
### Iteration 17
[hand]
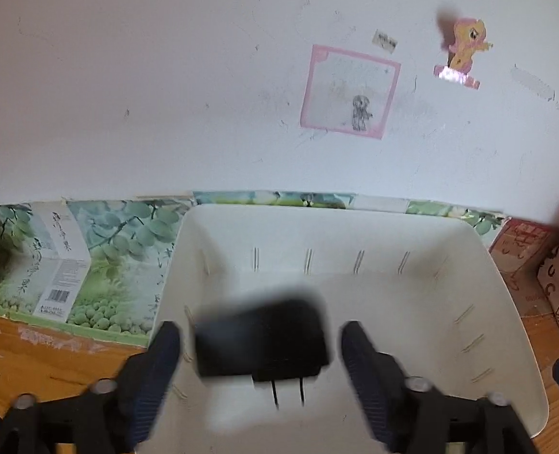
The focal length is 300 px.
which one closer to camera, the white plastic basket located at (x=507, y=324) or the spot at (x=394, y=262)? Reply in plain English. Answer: Depth-wise, of the white plastic basket located at (x=507, y=324) and the spot at (x=394, y=262), the nearer is the white plastic basket located at (x=507, y=324).
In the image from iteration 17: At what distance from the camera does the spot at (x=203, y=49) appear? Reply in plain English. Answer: The spot at (x=203, y=49) sits 188 mm from the camera.
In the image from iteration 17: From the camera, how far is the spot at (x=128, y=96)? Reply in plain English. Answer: Looking through the camera, the spot at (x=128, y=96) is about 206 mm away.

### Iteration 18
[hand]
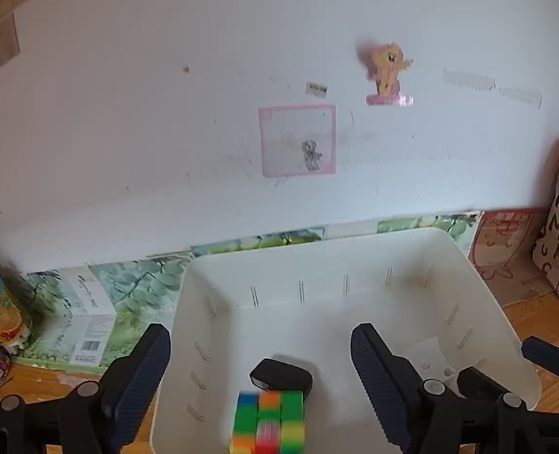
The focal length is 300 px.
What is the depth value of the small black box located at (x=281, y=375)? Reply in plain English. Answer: The z-distance from the camera to the small black box located at (x=281, y=375) is 263 mm.
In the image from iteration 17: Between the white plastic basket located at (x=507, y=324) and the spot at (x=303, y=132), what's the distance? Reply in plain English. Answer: The straight-line distance between the white plastic basket located at (x=507, y=324) and the spot at (x=303, y=132) is 260 mm.
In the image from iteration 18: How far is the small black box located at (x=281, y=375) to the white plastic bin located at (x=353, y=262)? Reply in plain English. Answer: In the real scene, the small black box located at (x=281, y=375) and the white plastic bin located at (x=353, y=262) are separated by 158 mm, point to point.
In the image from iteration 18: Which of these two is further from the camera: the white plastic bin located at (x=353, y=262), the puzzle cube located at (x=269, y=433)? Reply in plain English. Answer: Between the white plastic bin located at (x=353, y=262) and the puzzle cube located at (x=269, y=433), the more distant from the lens is the white plastic bin.
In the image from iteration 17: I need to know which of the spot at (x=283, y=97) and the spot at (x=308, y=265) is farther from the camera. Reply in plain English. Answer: Of the pair the spot at (x=283, y=97) and the spot at (x=308, y=265), the one farther out is the spot at (x=308, y=265).
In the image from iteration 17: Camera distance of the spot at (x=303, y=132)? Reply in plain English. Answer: Along the camera's viewing axis, the spot at (x=303, y=132) is 238 mm out.
